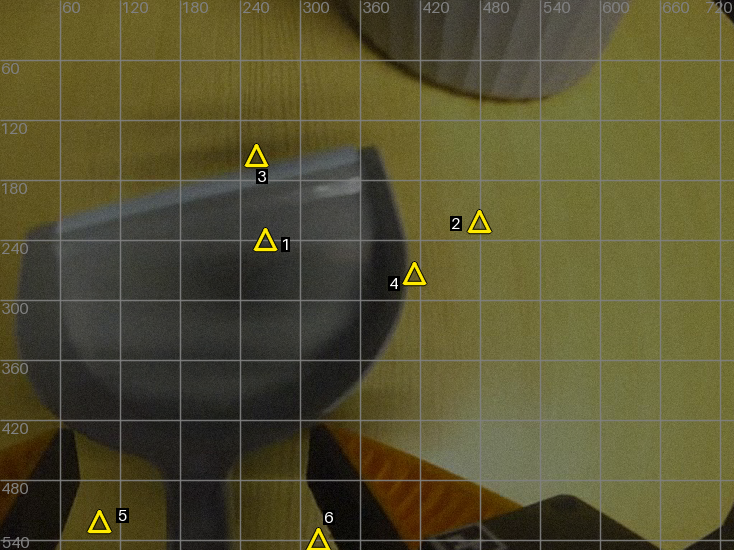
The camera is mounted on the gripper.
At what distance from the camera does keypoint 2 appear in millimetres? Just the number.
257
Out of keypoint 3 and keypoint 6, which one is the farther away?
keypoint 3
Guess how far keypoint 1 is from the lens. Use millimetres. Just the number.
242
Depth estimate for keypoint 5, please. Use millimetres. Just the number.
201
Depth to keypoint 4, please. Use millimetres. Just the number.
248
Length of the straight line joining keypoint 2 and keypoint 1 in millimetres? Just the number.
122
